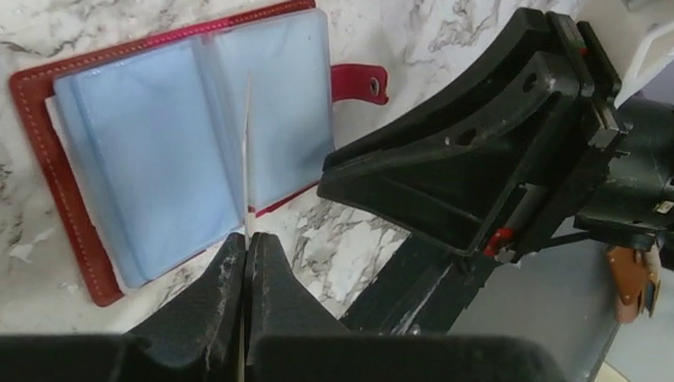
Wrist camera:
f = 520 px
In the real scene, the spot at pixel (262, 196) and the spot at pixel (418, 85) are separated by 0.160 metres, point to point.
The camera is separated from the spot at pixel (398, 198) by 0.258 metres.
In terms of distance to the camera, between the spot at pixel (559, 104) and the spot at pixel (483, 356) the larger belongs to the spot at pixel (559, 104).
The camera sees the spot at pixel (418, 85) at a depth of 0.375 metres.
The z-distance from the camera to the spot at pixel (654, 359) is 2.365 metres.
